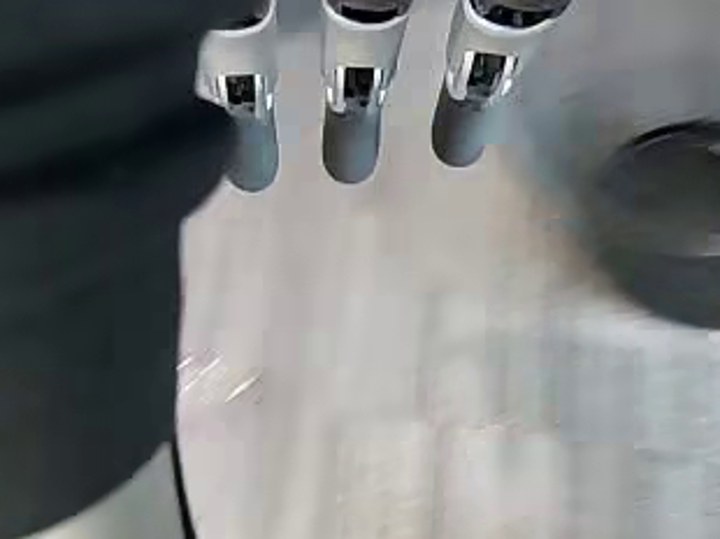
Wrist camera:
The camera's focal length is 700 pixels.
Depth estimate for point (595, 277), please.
Estimated at 56.6 cm.
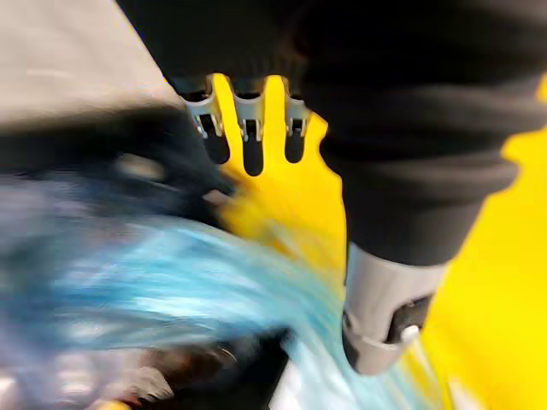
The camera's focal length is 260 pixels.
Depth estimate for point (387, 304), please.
Estimated at 8.8 cm.
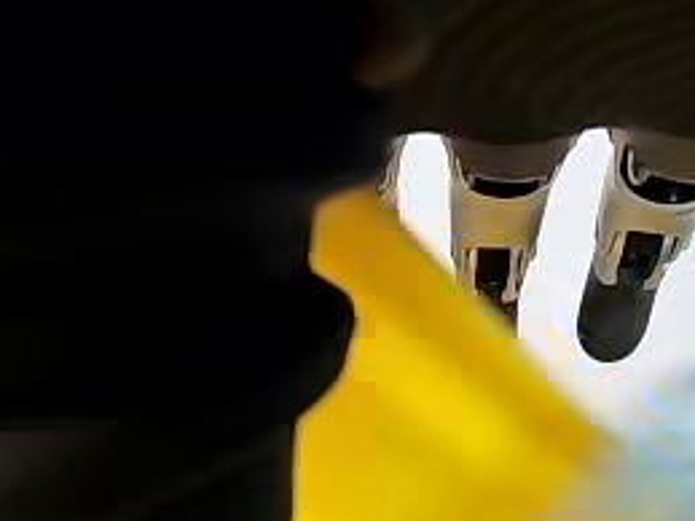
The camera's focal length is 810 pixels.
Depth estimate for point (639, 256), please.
Estimated at 14.0 cm.
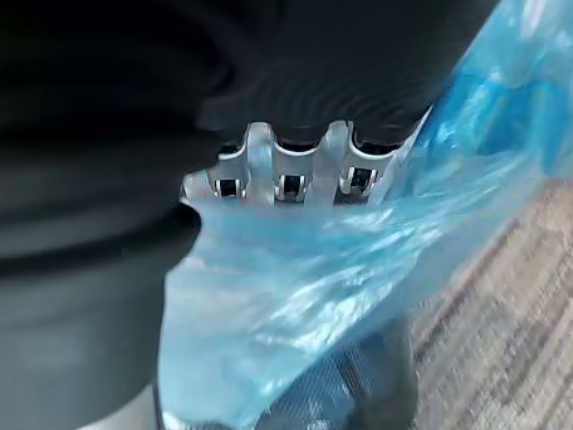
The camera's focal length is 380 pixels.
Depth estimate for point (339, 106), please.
Estimated at 8.4 cm.
